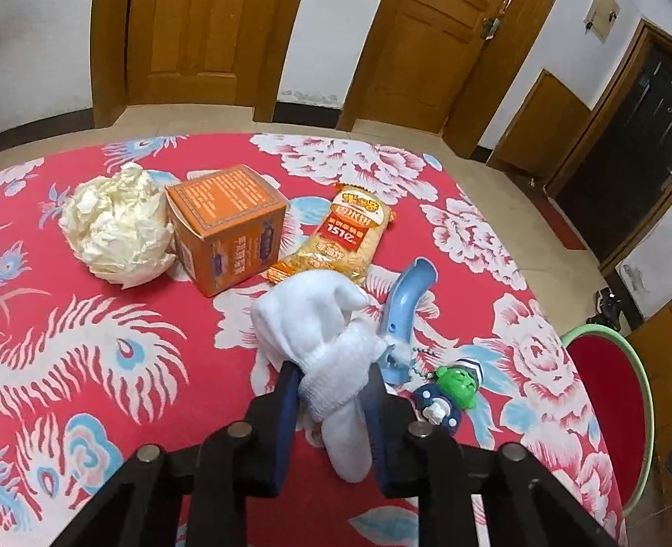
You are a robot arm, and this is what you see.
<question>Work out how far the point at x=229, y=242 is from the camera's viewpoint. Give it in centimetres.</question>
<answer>13.4cm</answer>
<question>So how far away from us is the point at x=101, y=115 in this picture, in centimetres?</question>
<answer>108.9cm</answer>
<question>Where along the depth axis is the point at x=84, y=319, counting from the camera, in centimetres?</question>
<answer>12.2cm</answer>
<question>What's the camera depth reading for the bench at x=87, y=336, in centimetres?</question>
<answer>11.7cm</answer>
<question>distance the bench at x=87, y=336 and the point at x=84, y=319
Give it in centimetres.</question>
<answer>1.1cm</answer>
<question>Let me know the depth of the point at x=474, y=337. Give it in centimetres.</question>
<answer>18.3cm</answer>
